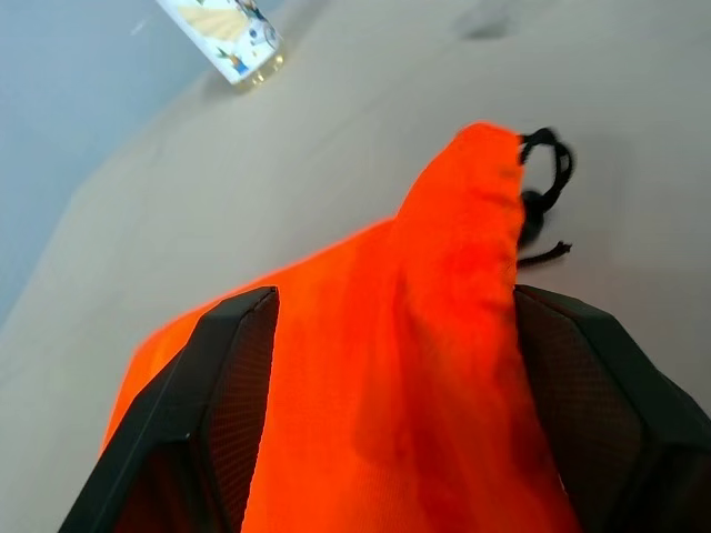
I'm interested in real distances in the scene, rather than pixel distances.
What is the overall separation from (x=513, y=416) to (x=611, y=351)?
0.073 ft

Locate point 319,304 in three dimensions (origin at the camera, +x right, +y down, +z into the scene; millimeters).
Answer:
(-13, 12, 150)

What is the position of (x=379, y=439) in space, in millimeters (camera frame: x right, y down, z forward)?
(5, 40, 103)

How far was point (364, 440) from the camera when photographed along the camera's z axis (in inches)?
4.12

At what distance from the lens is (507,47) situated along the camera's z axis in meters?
0.210

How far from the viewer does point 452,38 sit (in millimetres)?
248

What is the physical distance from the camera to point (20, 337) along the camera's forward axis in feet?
1.262

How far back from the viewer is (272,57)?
37.2cm

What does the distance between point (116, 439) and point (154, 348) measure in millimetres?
157

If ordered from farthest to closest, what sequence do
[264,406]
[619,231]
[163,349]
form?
[163,349], [619,231], [264,406]

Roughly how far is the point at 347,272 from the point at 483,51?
0.147 metres

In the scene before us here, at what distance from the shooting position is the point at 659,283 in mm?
103

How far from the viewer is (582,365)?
71 mm

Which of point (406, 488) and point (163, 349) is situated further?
point (163, 349)

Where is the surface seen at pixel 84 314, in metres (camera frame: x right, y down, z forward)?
(-0.205, 0.033, 0.326)

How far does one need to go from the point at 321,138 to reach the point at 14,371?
30.5 cm

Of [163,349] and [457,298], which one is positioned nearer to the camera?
[457,298]

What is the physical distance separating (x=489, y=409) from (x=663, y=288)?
5.5 cm

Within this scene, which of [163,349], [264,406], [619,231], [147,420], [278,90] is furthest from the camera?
[278,90]

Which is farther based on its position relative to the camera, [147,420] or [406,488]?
[406,488]

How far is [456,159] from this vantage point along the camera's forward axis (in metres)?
0.114

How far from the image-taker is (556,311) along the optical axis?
0.261ft

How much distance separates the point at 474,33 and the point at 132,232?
12.01 inches
